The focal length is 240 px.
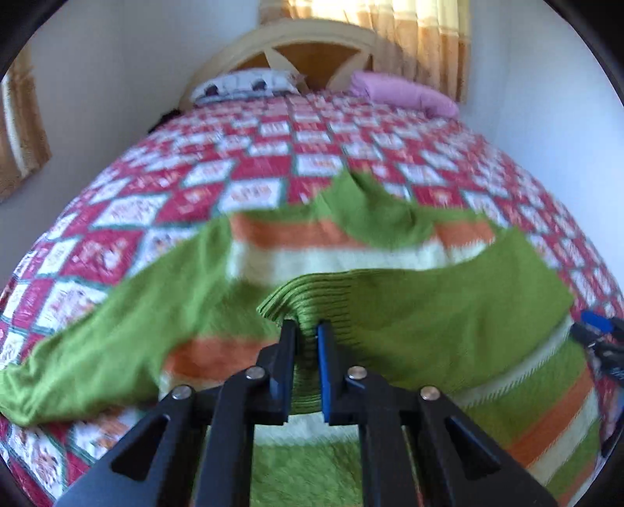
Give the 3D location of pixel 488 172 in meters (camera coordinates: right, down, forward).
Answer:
(0.466, -0.233, 0.436)

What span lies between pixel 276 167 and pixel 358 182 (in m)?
0.169

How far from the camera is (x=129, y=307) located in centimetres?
16.7

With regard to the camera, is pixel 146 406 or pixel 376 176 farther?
pixel 376 176

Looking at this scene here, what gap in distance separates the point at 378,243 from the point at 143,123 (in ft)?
6.122

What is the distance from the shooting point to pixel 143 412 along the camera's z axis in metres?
0.113

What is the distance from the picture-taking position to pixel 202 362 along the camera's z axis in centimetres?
13.7

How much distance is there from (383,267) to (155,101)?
1.836 m

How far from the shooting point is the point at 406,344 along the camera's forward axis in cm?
13.2

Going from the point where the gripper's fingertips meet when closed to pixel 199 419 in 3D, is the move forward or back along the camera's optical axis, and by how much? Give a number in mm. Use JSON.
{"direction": "back", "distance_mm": 71}

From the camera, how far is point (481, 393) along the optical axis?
0.118 meters

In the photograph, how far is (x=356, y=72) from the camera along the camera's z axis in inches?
41.35

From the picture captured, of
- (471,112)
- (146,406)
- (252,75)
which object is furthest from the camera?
(471,112)

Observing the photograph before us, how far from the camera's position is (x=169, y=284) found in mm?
186

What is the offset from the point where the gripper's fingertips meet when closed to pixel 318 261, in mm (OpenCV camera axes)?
(13, -38, 78)

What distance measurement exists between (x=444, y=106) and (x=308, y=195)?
1.115 metres

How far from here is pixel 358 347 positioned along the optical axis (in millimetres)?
128

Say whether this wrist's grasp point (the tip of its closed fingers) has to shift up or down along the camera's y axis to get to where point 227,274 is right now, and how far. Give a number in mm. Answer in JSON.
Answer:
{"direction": "up", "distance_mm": 27}

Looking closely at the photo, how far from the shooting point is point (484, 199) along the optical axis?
0.332 metres

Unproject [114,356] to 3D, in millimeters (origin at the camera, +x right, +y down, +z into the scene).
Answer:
(-141, 68, 125)

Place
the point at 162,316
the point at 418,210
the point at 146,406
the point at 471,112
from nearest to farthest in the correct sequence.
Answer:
the point at 146,406 → the point at 162,316 → the point at 418,210 → the point at 471,112

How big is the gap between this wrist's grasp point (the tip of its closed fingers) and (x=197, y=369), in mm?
76

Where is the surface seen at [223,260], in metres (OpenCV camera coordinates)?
(-0.070, -0.004, 0.197)

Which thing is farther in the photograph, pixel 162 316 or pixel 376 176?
pixel 376 176

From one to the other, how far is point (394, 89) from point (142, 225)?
44.94 inches

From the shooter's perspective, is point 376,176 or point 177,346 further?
point 376,176

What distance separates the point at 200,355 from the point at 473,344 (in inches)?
7.35
